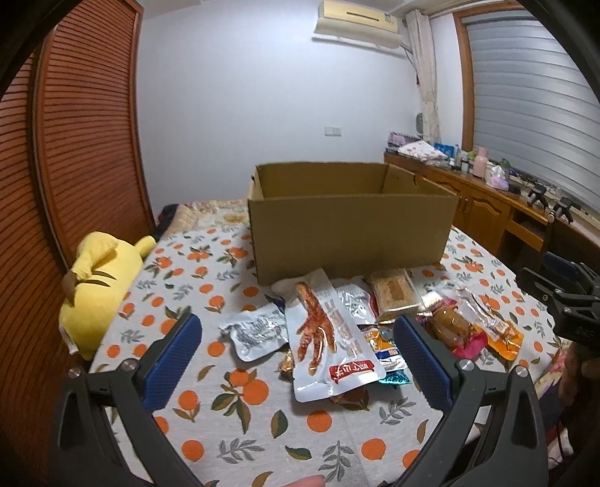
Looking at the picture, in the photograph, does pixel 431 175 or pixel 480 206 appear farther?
pixel 431 175

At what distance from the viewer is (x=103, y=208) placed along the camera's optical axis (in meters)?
0.66

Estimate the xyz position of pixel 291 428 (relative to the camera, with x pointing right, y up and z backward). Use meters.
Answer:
(-0.006, -0.145, -0.144)

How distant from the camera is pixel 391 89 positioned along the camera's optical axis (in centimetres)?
182.4

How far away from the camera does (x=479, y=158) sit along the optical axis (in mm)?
1233

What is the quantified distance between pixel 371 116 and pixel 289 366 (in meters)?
2.39

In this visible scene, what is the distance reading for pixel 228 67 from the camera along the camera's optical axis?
4.891 ft

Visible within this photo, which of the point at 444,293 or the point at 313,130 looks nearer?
the point at 444,293

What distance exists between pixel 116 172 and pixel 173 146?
3.957 ft

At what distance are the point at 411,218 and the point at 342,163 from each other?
0.770ft

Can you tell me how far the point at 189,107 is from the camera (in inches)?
63.04

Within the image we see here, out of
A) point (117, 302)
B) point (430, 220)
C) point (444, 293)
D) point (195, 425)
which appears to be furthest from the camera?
point (117, 302)

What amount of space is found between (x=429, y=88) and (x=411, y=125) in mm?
556

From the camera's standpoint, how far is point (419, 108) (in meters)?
1.92

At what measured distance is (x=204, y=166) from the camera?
6.290 feet

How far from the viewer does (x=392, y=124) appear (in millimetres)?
2022

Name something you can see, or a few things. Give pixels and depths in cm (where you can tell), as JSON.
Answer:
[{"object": "air conditioner", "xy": [356, 16]}, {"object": "yellow plush toy", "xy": [99, 288]}, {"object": "orange-patterned cloth", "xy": [240, 404], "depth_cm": 16.2}, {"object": "slatted wooden wardrobe", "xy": [75, 157]}]

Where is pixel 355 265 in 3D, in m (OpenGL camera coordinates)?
(0.079, -0.022, -0.311)
